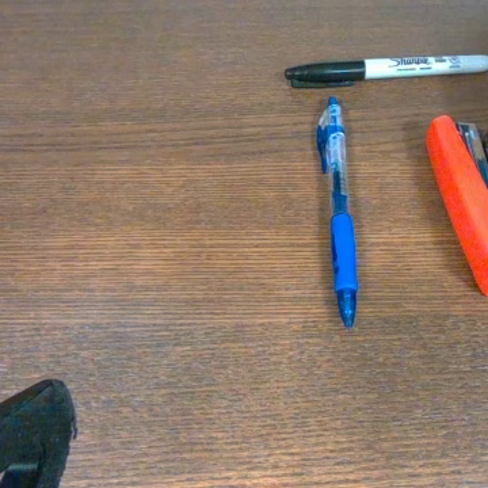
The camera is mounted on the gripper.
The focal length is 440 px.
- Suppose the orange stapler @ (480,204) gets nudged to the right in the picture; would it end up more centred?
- No
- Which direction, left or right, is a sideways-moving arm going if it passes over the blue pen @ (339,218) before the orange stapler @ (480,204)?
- Right
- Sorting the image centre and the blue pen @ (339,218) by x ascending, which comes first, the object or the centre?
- The centre
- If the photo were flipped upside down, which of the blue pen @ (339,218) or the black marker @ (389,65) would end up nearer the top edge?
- The blue pen
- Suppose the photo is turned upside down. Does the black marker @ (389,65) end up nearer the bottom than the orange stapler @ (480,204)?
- Yes
